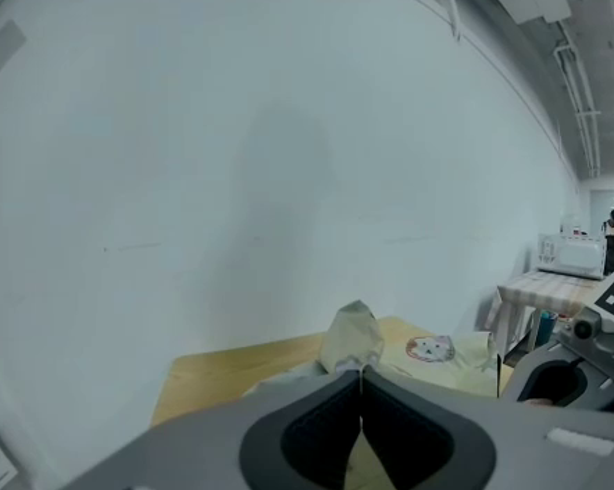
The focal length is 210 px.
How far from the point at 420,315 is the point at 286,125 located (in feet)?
2.29

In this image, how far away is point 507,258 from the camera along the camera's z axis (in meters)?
0.82

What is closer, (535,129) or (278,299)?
(278,299)

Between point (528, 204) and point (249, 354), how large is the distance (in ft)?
5.67

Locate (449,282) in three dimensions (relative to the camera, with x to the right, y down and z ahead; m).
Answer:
(0.531, 0.136, 0.659)

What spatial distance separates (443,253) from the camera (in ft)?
2.11

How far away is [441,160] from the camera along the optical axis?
627mm

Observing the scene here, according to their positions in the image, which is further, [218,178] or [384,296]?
[384,296]

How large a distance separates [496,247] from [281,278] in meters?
1.03

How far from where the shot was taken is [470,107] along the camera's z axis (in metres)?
0.68

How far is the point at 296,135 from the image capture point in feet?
1.60

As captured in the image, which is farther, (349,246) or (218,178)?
(349,246)

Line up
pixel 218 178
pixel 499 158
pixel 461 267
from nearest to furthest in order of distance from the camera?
1. pixel 218 178
2. pixel 461 267
3. pixel 499 158

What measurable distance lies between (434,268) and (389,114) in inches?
20.89

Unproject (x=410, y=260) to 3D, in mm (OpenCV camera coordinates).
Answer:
(319, 44, 595)

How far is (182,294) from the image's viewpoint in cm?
42.6

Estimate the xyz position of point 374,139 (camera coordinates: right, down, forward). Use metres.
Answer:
(0.178, -0.305, 0.548)

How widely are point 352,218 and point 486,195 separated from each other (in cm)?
73.1

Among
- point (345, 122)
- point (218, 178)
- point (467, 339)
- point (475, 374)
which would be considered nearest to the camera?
point (475, 374)

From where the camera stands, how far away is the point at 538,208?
97.5 cm

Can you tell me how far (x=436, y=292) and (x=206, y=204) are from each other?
743 mm

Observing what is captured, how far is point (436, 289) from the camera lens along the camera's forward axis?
2.091ft

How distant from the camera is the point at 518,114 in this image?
0.87 m
